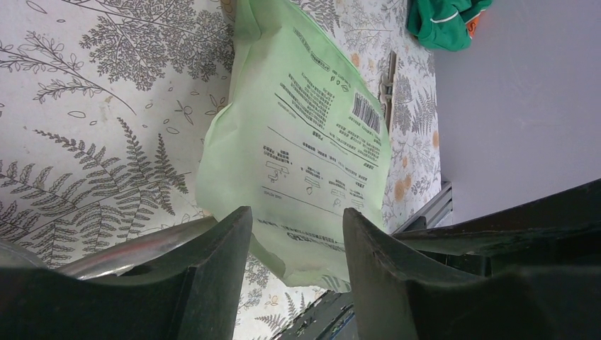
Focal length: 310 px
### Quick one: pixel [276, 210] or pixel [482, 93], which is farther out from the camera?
Comparing pixel [276, 210] and pixel [482, 93], the more distant object is pixel [482, 93].

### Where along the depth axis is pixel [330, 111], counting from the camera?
The distance between the lens and pixel [330, 111] is 30.9 centimetres.

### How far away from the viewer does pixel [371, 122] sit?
Measured from the camera, pixel [371, 122] is 35.1 centimetres away.

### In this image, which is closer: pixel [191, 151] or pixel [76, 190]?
Of pixel [191, 151] and pixel [76, 190], the one in front from the camera's view is pixel [76, 190].

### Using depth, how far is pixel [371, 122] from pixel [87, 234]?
The estimated distance from pixel [87, 234] to pixel [371, 122] is 28.5 centimetres.

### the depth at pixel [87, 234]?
Seen from the camera, pixel [87, 234] lies at a depth of 18.7 centimetres.

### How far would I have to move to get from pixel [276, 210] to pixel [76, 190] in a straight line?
The segment joining pixel [276, 210] and pixel [76, 190] has a length of 12.7 centimetres.

